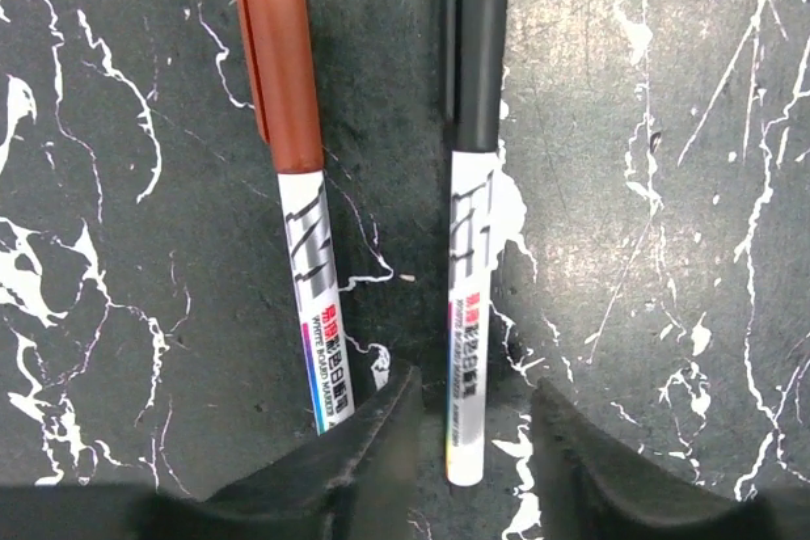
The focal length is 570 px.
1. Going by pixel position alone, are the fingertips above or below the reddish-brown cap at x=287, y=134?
In the photo, the fingertips are below the reddish-brown cap at x=287, y=134.
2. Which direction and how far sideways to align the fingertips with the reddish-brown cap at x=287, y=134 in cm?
To line the gripper up with the reddish-brown cap, it needs to move 4.0 centimetres left.
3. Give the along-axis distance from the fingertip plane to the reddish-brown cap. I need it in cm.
The fingertips would draw even with the reddish-brown cap after a forward move of 2.6 centimetres.
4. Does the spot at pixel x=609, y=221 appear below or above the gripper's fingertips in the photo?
In the photo, the spot at pixel x=609, y=221 is above the gripper's fingertips.
